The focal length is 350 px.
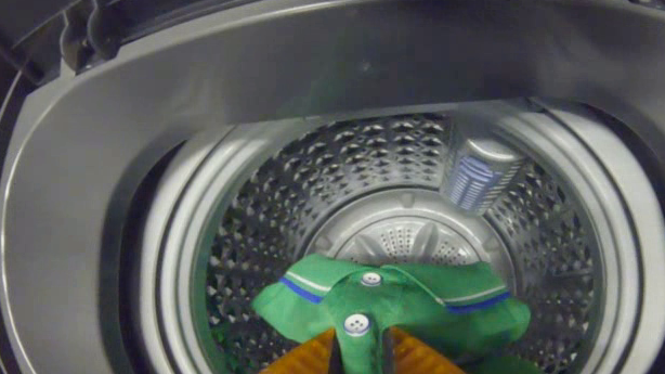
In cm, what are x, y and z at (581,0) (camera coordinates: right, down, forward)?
(8.1, -7.5, 7.8)

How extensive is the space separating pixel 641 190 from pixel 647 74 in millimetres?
66

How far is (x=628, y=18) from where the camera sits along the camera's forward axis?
7.5cm

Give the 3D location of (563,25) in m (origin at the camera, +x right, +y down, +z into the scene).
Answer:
(0.077, -0.066, 0.088)

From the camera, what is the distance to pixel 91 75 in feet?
0.384

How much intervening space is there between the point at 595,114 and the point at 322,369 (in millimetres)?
183

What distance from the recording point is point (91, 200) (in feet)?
0.523

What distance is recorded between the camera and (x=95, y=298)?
0.141 meters

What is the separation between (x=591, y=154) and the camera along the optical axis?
13.6cm

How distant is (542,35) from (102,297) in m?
0.237

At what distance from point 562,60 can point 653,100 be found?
0.055 m

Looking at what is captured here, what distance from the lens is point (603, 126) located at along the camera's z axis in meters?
0.132

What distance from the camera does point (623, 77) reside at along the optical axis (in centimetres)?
9.8

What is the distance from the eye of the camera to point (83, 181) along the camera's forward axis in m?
0.157
